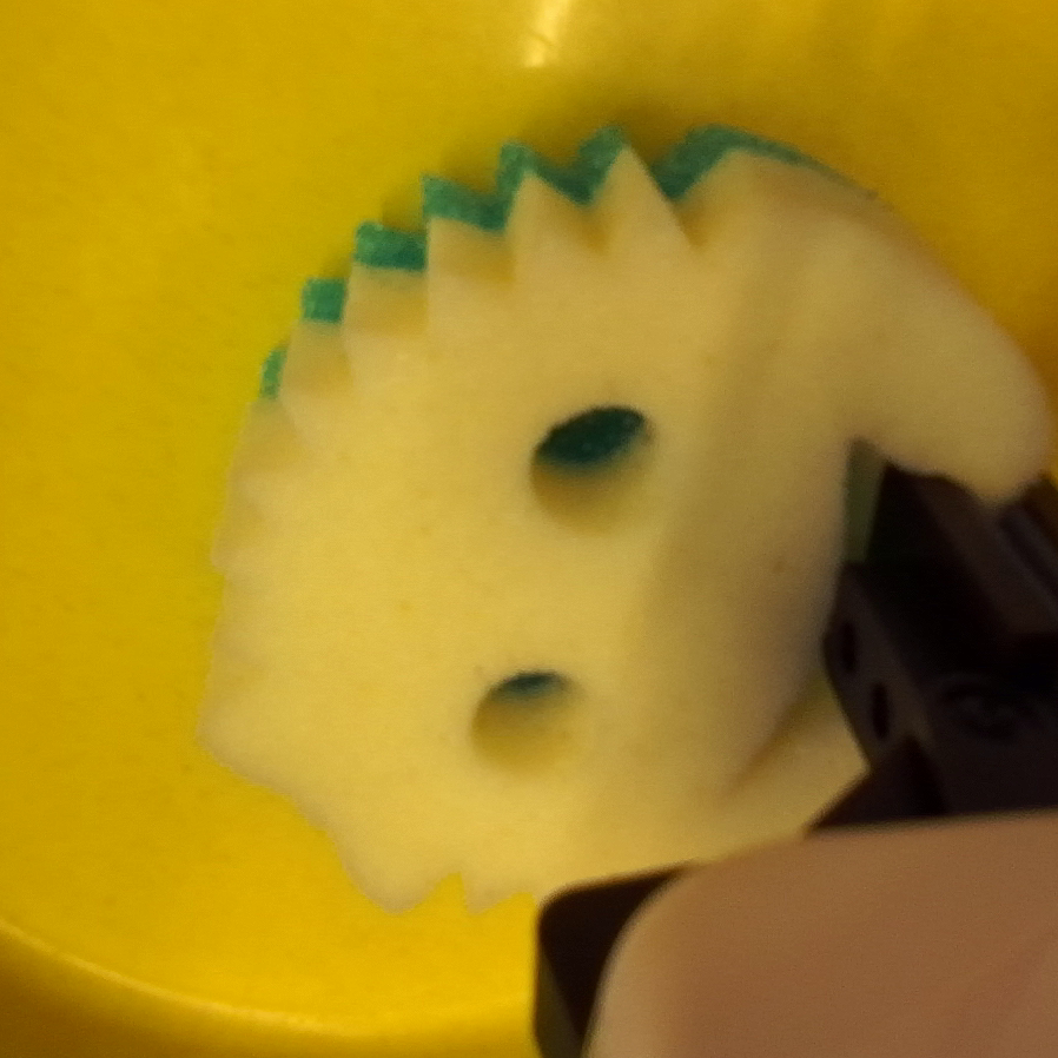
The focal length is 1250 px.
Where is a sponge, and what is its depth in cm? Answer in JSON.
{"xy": [577, 387], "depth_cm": 13.4}
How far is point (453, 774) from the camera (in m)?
0.155
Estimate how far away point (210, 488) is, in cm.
17.6
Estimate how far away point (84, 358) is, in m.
0.163
